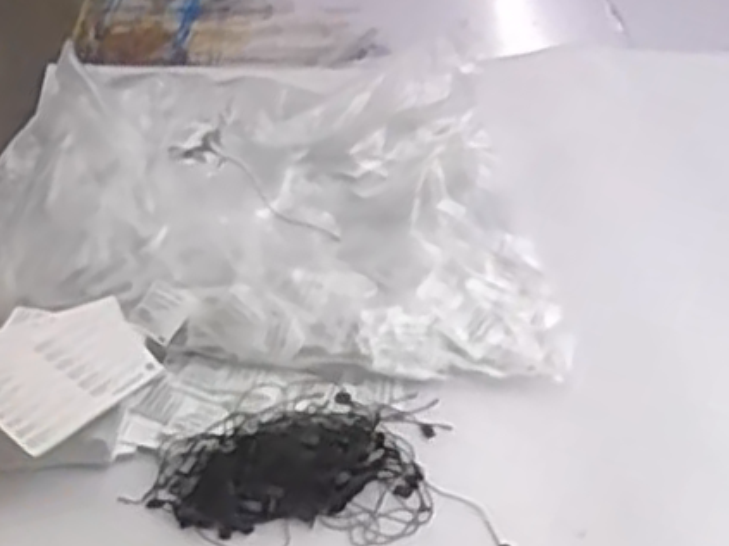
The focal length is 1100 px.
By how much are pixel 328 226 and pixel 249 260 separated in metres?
0.105

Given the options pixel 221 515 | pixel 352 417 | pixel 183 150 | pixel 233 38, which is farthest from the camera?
pixel 233 38

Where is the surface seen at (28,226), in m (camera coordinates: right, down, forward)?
(-0.256, -0.035, 0.819)

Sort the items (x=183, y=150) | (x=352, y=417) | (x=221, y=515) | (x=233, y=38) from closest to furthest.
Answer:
(x=221, y=515)
(x=352, y=417)
(x=183, y=150)
(x=233, y=38)

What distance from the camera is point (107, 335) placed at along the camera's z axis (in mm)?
723

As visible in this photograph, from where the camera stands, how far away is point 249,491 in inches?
26.27

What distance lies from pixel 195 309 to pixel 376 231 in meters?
0.173

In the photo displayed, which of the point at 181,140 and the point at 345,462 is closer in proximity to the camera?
the point at 345,462

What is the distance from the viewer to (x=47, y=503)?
665 millimetres

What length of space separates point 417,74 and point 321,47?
0.253 meters

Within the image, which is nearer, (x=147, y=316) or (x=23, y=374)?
(x=23, y=374)

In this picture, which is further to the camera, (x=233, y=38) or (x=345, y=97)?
(x=233, y=38)

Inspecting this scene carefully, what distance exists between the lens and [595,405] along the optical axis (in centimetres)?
76.1

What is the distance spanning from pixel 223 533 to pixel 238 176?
284 mm

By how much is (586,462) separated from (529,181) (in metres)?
0.423

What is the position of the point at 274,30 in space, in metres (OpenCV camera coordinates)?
(-0.101, -0.271, 1.215)

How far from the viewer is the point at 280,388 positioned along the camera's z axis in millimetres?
743

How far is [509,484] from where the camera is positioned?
0.698m

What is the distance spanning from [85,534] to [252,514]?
9.9 centimetres

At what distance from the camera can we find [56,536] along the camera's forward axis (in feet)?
2.062

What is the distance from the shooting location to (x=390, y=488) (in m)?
0.684

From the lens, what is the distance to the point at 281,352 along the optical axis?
2.481 feet

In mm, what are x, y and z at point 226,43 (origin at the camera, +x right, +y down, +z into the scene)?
(-153, -254, 1201)
